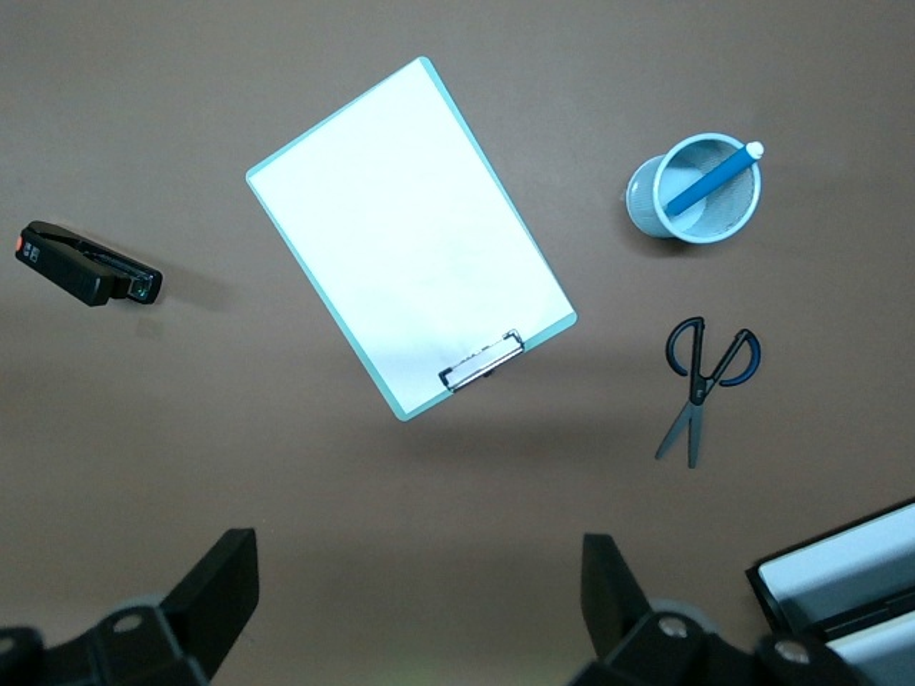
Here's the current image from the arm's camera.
- What's the forward offset of the blue marker from the fingertips along the tool axis? No need to be exact.
- 297 mm
- The blue marker right of the gripper? (Y/N)
- Y
- in my own camera frame should I move up or down so I'm pointing straight at the blue marker
- up
